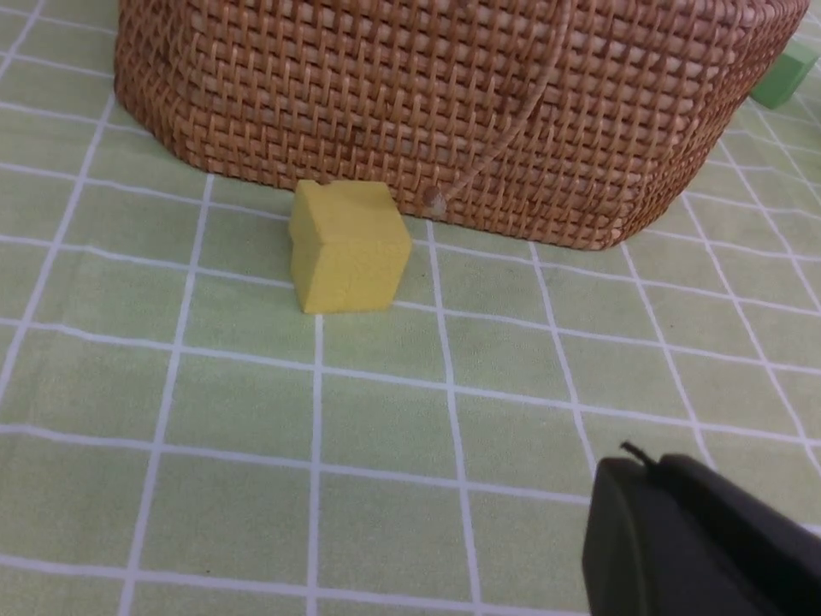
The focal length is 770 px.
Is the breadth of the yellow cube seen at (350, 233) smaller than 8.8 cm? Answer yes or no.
yes
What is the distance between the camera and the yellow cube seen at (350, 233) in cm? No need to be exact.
27 cm
